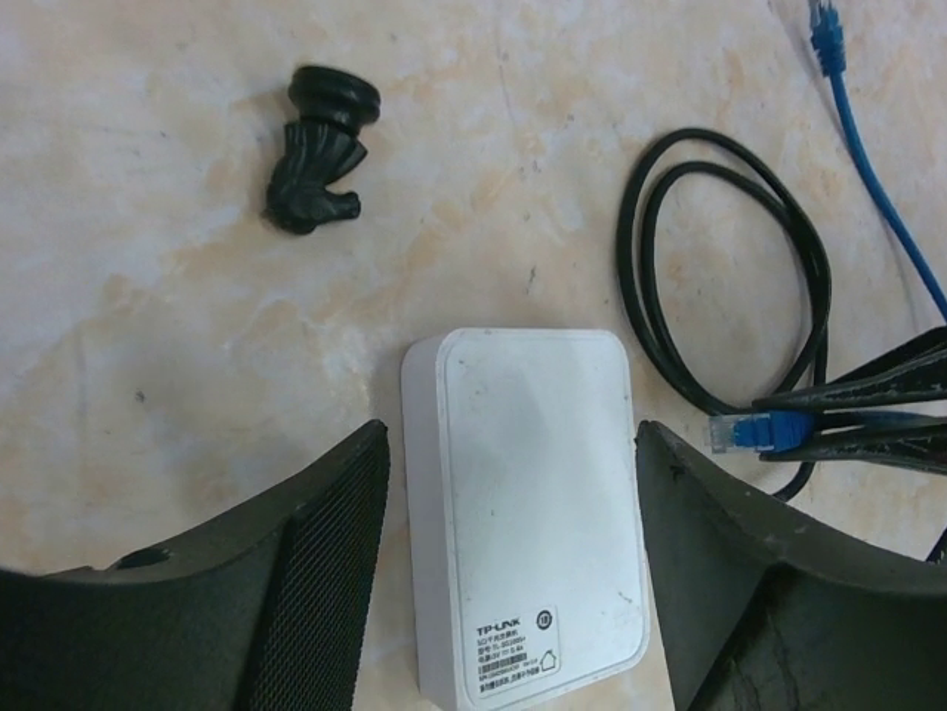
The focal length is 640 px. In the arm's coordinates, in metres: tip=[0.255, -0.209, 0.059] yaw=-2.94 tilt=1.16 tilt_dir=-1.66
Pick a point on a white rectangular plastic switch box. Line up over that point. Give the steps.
White rectangular plastic switch box: pixel (518, 408)
Going straight down, the gripper lands at: (464, 444)
Offset right in the image: about 0.017 m
Offset up in the image: about 0.011 m
Image right, in the arm's axes = (cos(yaw), sin(yaw)) = (cos(-2.94), sin(-2.94)) = (-0.980, -0.200)
Image up, in the arm's axes = (-sin(yaw), cos(yaw)) = (0.200, -0.980)
Move = offset right * image right + offset up * image up = 0.017 * (-0.980, -0.200) + 0.011 * (0.200, -0.980) = (-0.014, -0.014) m
Goal = tip + move = (0.255, -0.209) + (-0.014, -0.014) = (0.241, -0.223) m
Distance to move = sqrt((-0.014)^2 + (-0.014)^2) = 0.01980 m
Lined up before the move (within 0.02 m)? 0.01980 < 0.02, so yes
